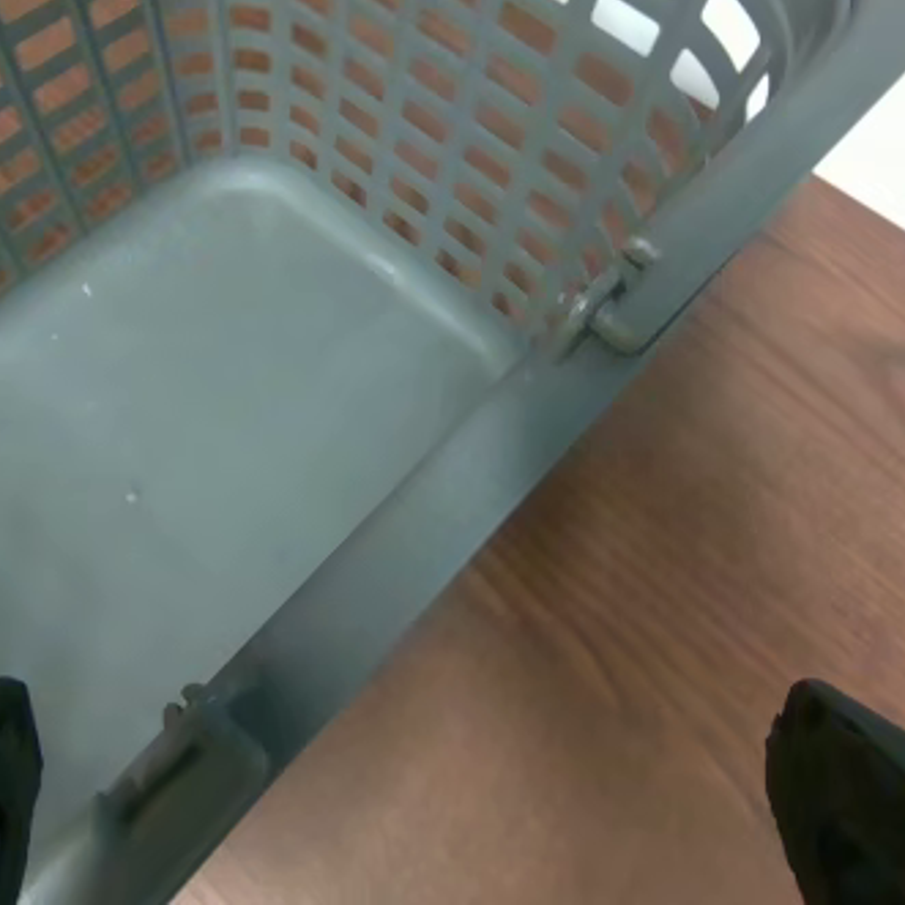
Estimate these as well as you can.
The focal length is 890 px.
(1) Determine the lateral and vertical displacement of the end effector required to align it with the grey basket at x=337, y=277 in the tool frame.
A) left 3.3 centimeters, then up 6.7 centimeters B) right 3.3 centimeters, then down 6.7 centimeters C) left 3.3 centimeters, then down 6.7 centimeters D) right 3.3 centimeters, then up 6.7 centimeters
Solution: C
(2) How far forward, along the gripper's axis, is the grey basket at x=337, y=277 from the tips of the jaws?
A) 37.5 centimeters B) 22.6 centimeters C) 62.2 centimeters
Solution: A
